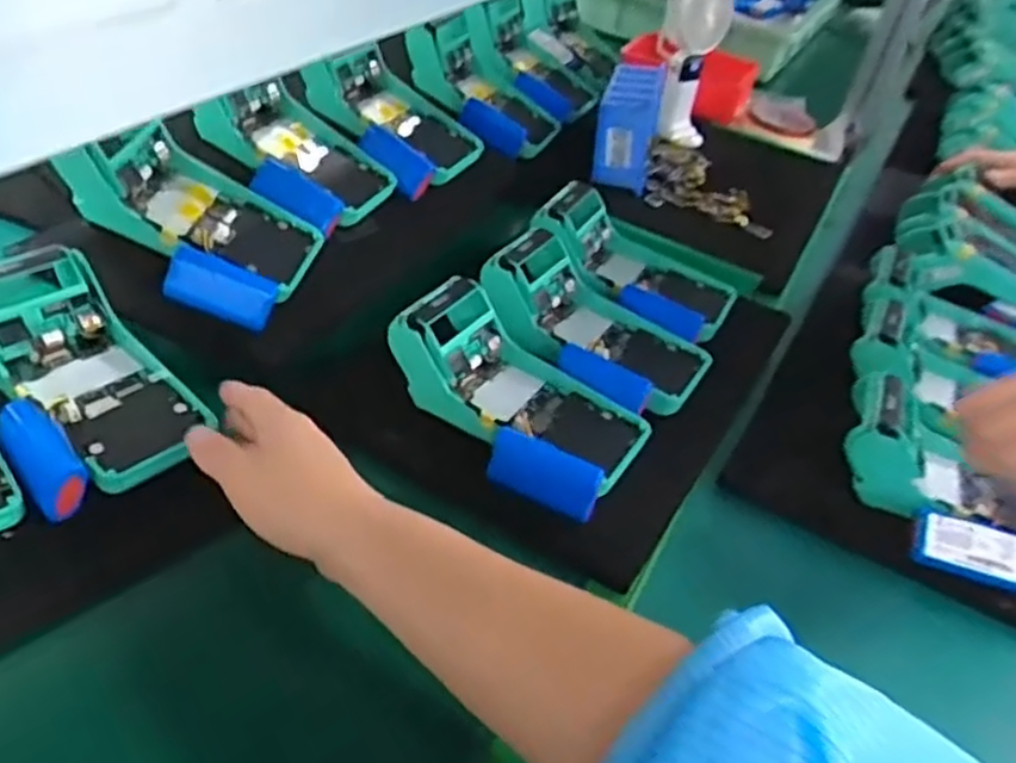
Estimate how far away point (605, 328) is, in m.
0.556
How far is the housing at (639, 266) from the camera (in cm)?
66.5
